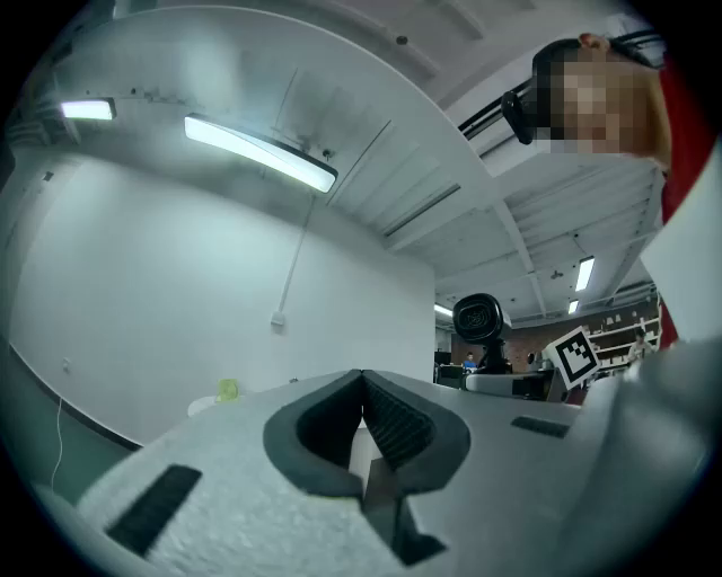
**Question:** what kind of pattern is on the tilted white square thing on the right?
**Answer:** a blocky black and white marker pattern

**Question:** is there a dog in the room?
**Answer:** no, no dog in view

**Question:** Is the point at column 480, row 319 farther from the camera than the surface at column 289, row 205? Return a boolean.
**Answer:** false

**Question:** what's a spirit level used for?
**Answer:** it's used to check whether a surface is perfectly horizontal or vertical.

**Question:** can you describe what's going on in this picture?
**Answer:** it's a fisheye view from a gripper inside a large indoor workspace with a white wall and bright ceiling lights. dark gripper fingers sit at the bottom center, and a person in red with a blurred face leans in at the upper right. further back there are shelves and other people.

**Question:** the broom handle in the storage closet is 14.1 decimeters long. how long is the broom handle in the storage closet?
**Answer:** the broom handle is 14.1 decimeters long.

